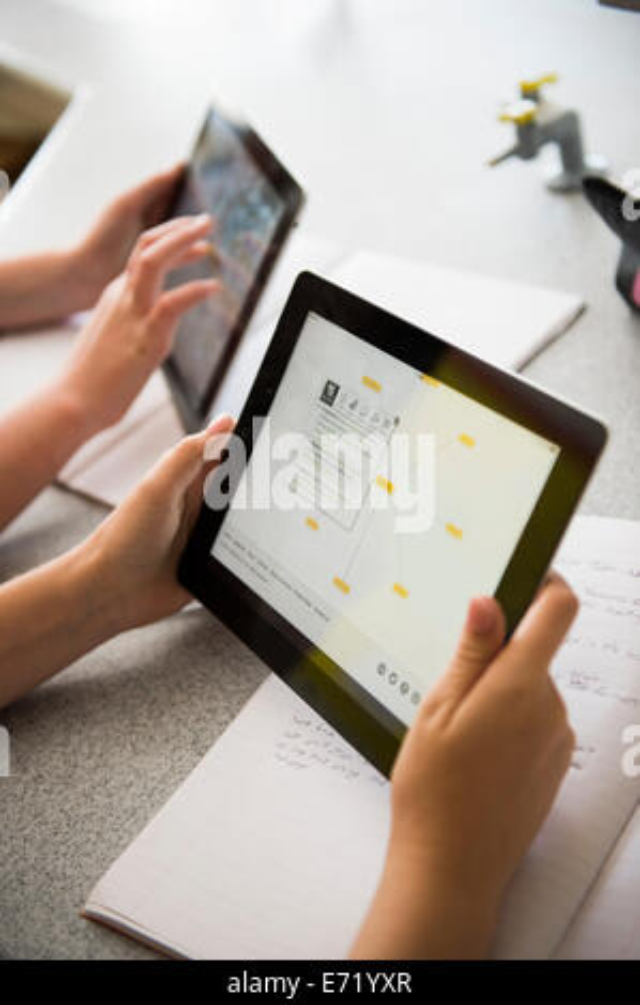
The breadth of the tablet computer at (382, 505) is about 7.3 in.
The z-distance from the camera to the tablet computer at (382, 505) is 27.3 in.
